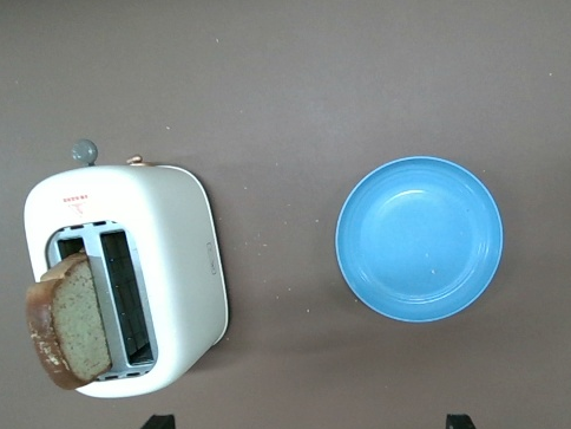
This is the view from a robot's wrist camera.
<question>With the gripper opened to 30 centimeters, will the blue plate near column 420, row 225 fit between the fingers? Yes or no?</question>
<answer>yes</answer>
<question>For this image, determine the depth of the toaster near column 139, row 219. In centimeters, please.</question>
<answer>41.6 centimeters</answer>
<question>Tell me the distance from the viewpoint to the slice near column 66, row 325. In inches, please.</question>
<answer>14.9 inches</answer>
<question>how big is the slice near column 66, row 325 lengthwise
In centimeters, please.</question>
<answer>10.3 centimeters</answer>
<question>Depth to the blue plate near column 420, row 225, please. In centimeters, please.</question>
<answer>56.0 centimeters</answer>
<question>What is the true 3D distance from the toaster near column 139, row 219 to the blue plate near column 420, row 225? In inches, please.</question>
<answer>12.4 inches</answer>
